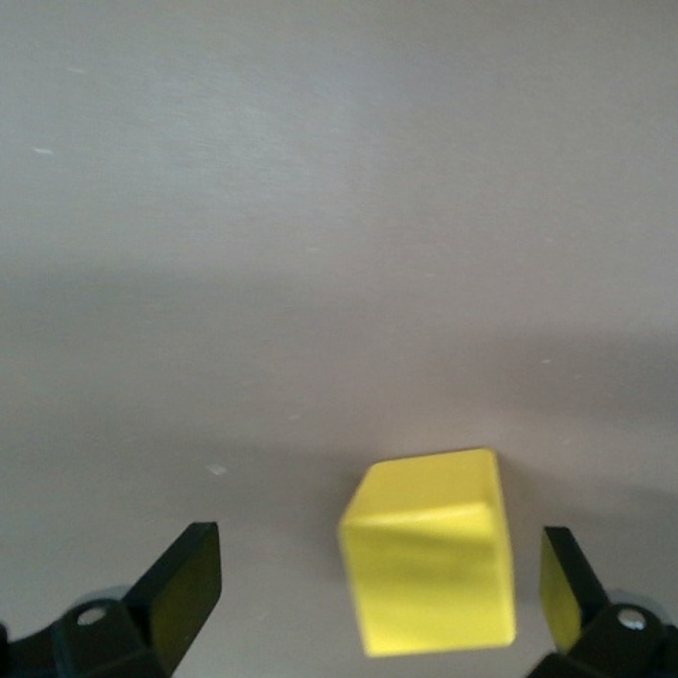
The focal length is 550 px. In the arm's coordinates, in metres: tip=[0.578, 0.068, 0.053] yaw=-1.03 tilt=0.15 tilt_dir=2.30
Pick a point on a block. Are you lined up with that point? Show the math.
Block: at (425, 550)
Spot straight below the gripper: (388, 531)
Error right in the picture ≈ 0.012 m
Error up in the picture ≈ -0.006 m
Picture right, in the arm's axes = (cos(yaw), sin(yaw)) = (cos(-1.03), sin(-1.03)) = (0.515, -0.857)
Picture up, in the arm's axes = (-sin(yaw), cos(yaw)) = (0.857, 0.515)
Move = error right × picture right + error up × picture up = 0.012 × (0.515, -0.857) + (-0.006) × (0.857, 0.515) = (0.001, -0.013) m
New position = tip + move = (0.578, 0.068) + (0.001, -0.013) = (0.579, 0.055) m
Length of the move = √(0.001² + (-0.013)²) = 0.013 m
Lined up (within 0.02 m)? 0.013 < 0.02, so yes
